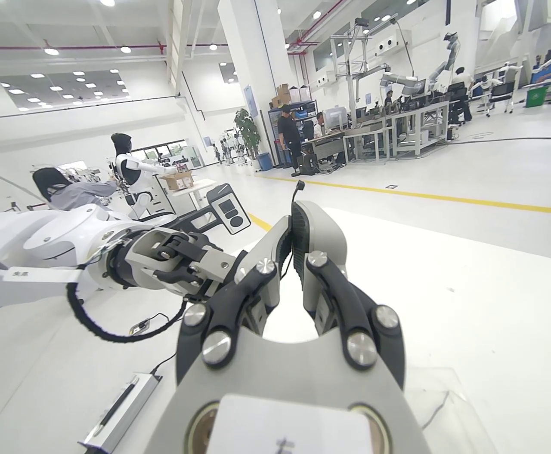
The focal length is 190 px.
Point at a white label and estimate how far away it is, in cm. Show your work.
Position in the image: (247, 424)
Edge pixels: (214, 424), (368, 424)
Span in pixels = 368 - 214 = 154 px
Physical span ≈ 3.5 cm
Depth = focal length * physical span / span in pixels = 190 * 3.5 / 154 = 4.3 cm
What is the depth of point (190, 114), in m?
5.982
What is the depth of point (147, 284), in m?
0.192
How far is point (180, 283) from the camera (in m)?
0.172
